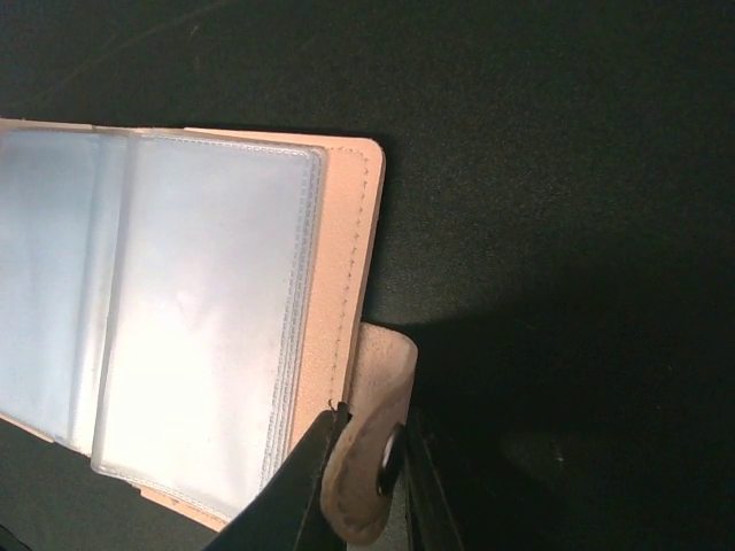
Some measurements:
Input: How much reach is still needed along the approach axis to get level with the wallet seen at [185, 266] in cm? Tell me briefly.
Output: About 3.6 centimeters.
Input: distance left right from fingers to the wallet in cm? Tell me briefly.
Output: Looks like 5.1 centimeters left.
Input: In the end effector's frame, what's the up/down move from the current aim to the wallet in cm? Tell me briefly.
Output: Nudge it 2.2 centimeters up.
